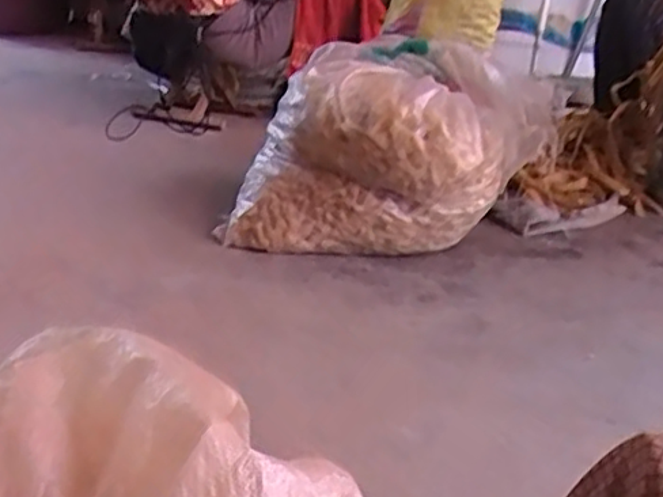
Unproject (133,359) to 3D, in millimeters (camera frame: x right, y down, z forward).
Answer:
(-146, 82, 589)

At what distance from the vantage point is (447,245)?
1.43m

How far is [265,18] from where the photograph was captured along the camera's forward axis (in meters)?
2.24

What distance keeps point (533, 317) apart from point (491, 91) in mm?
480

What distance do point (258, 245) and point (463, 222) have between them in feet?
1.20

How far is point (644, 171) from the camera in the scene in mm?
2074

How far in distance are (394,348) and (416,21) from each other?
1623 millimetres

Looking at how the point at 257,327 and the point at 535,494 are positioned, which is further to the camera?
the point at 257,327

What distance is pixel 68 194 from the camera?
6.483 feet

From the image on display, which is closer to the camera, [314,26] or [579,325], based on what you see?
[579,325]

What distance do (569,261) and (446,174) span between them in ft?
0.98

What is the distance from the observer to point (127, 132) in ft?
7.05

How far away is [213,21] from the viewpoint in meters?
2.15

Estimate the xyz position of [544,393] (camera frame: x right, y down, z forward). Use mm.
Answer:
(274, 186, 1027)

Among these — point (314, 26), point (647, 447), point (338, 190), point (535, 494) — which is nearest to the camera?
point (647, 447)

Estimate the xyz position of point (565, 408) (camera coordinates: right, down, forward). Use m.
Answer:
(0.294, 0.200, 1.001)

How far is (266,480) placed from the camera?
454 millimetres

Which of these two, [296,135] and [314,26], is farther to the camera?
[314,26]

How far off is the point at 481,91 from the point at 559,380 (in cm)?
64.7

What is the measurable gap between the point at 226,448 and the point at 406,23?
7.323ft

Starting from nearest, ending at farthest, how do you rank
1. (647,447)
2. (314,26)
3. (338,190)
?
(647,447), (338,190), (314,26)

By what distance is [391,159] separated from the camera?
133.6 centimetres

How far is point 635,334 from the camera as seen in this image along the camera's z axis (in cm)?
123.1
